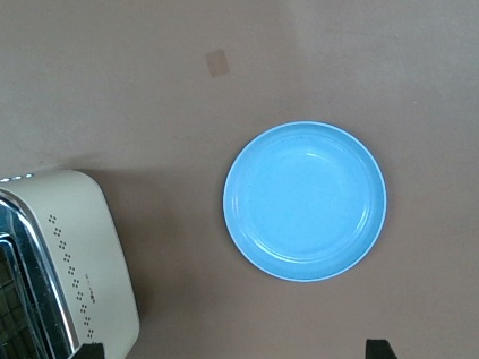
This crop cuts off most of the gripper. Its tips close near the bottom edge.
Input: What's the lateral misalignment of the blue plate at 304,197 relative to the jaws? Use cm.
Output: Probably 5.7cm right.
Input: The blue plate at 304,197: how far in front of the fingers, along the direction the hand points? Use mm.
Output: Something like 386mm.
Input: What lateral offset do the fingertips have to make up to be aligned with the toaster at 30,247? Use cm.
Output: 19.7cm left.
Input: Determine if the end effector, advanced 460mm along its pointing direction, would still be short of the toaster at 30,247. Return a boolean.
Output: false
